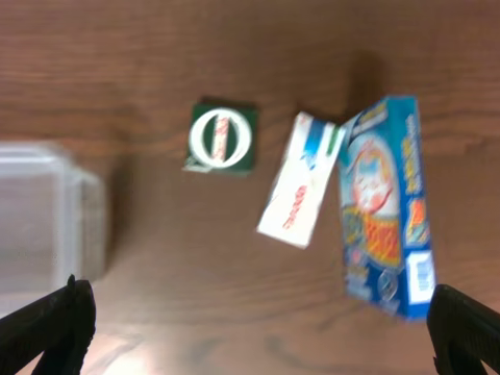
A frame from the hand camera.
**Question:** If the container at (19, 211) were slid sideways to the nearer side edge of the photo, which edge would it reach, left or right?
(a) left
(b) right
**Answer:** a

**Question:** To find the blue box at (390, 276) in a copy of this photo flipped top-to-bottom, should you look on the left or right?
(a) right
(b) left
**Answer:** a

**Question:** To retreat from the blue box at (390, 276), should a gripper at the image's centre head right or left in the picture?
(a) left
(b) right
**Answer:** a

